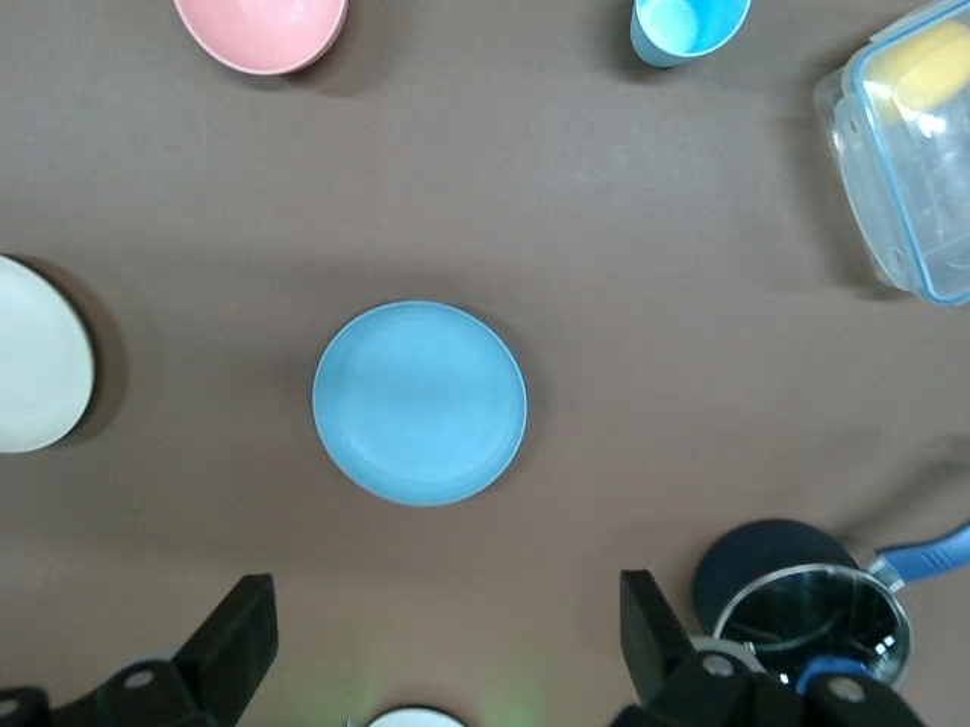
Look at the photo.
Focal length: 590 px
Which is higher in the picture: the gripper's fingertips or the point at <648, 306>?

the point at <648, 306>

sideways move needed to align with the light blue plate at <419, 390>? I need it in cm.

5.2cm to the left

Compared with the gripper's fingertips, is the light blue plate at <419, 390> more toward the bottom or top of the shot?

top

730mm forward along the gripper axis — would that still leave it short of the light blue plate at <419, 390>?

no

